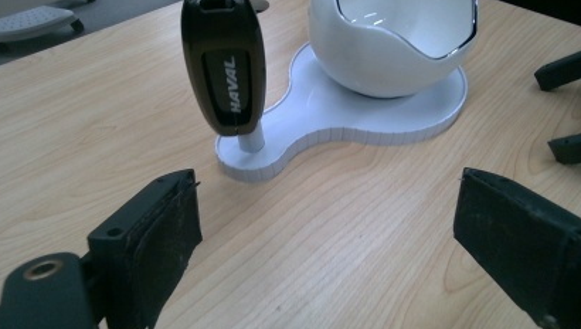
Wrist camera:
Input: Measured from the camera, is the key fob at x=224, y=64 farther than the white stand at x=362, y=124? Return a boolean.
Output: False
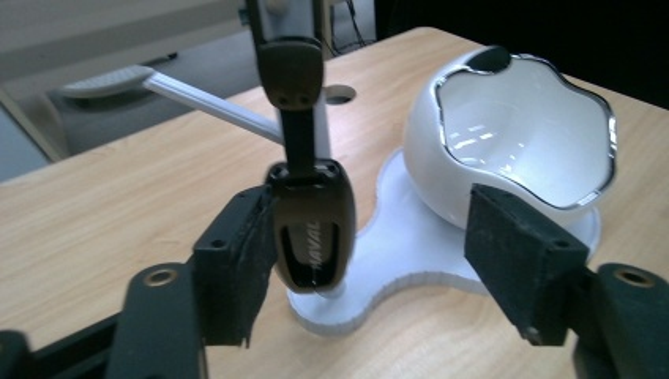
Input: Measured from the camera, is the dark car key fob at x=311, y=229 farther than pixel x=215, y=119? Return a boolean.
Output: False
